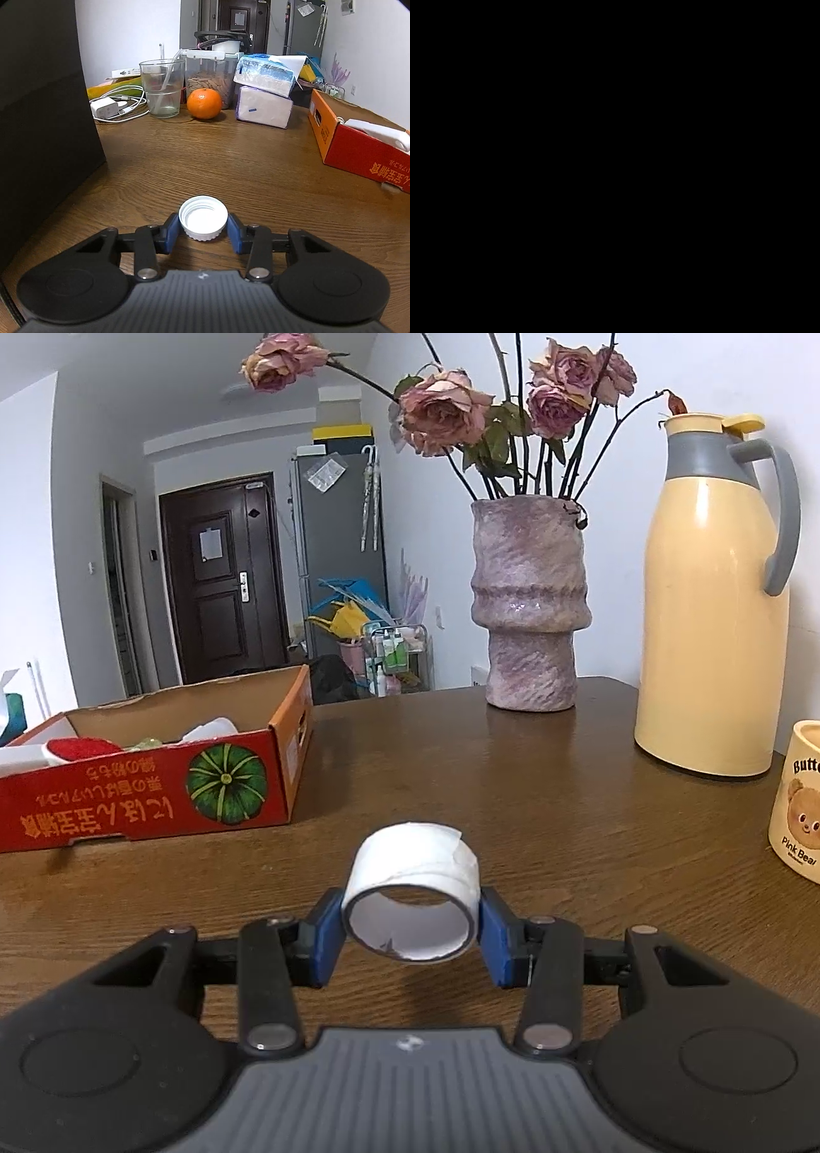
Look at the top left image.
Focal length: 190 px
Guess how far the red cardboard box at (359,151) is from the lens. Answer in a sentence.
The photo places the red cardboard box at (359,151) at a depth of 21.1 centimeters.
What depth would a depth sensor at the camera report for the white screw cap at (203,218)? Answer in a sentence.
The camera is separated from the white screw cap at (203,218) by 15.8 centimeters.
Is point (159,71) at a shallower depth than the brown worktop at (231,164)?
No.
